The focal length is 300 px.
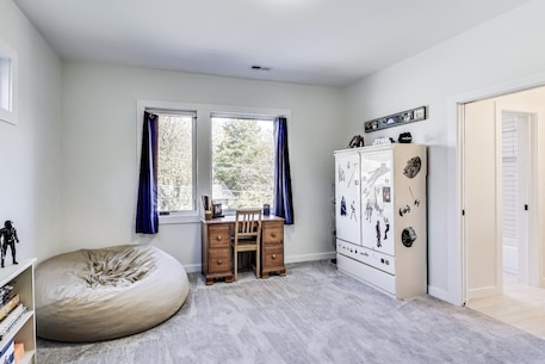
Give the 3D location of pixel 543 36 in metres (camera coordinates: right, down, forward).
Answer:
(2.06, -1.11, 2.65)

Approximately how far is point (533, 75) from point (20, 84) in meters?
4.19

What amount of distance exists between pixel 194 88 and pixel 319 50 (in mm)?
1656

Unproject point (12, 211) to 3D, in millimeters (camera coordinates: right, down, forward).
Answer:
(-2109, 240, 2138)

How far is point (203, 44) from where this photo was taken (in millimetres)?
3147

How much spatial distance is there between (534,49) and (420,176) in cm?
135

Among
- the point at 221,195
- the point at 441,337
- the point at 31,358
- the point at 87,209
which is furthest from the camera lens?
the point at 221,195

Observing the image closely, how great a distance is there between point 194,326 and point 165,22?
272 centimetres

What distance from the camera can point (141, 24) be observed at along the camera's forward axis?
2670mm

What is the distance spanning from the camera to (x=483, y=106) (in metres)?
3.45

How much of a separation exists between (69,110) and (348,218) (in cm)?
377

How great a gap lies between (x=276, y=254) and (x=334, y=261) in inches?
45.3

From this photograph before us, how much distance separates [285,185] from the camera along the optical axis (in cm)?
439

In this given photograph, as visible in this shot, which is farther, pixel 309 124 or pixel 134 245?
pixel 309 124

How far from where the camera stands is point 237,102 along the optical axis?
13.9 feet

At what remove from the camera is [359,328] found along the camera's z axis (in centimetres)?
257

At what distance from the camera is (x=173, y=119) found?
155 inches

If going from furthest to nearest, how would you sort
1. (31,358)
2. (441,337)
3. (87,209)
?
(87,209)
(441,337)
(31,358)

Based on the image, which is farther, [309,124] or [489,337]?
[309,124]

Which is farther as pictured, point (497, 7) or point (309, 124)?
point (309, 124)

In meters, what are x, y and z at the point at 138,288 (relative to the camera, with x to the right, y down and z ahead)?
(-1.13, 0.89, 2.32)

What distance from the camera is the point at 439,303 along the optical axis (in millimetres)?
3213

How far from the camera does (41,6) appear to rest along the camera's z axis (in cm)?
230
